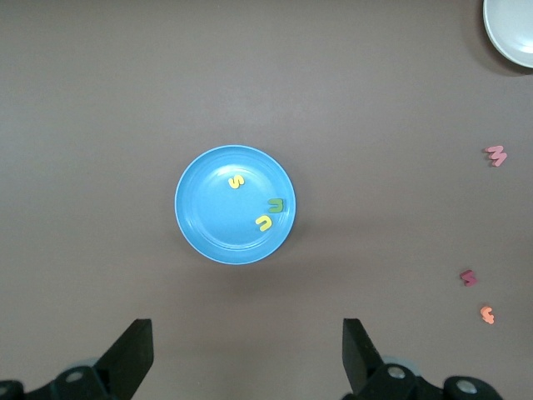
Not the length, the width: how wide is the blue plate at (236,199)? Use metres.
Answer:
0.196 metres wide.
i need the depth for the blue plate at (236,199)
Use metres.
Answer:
The camera is 0.543 metres from the blue plate at (236,199).
